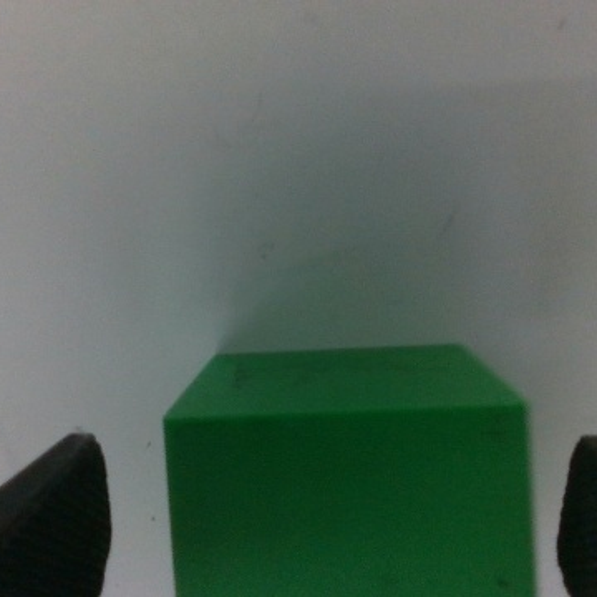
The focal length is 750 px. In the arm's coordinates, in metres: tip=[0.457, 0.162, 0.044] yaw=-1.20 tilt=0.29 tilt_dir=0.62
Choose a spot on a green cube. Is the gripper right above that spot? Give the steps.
Green cube: pixel (349, 486)
Going straight down, the gripper lands at: (334, 496)
Error right in the image ≈ 0.002 m
Error up in the image ≈ 0.007 m
Image right, in the arm's axes = (cos(yaw), sin(yaw)) = (cos(-1.20), sin(-1.20)) = (0.362, -0.932)
Image up, in the arm's axes = (-sin(yaw), cos(yaw)) = (0.932, 0.362)
Move = error right × image right + error up × image up = 0.002 × (0.362, -0.932) + 0.007 × (0.932, 0.362) = (0.007, 0.001) m
Target = tip + move = (0.457, 0.162) + (0.007, 0.001) = (0.464, 0.163) m
Distance to move = √(0.007² + 0.001²) = 0.007 m
Lined up (within 0.02 m)? 0.007 < 0.02, so yes
